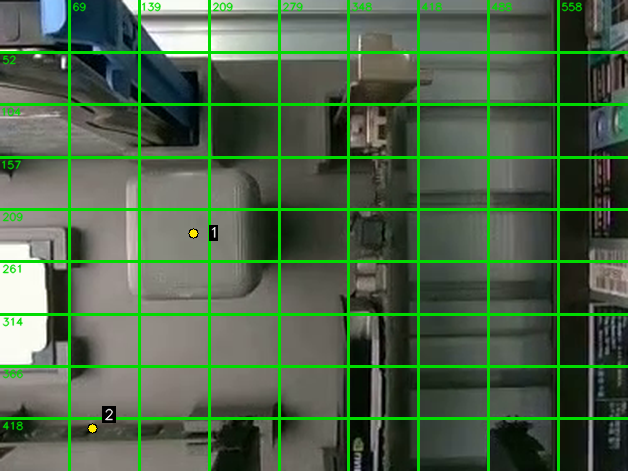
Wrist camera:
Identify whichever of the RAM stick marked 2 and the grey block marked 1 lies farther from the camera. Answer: RAM stick
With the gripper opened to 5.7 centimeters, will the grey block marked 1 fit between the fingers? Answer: yep
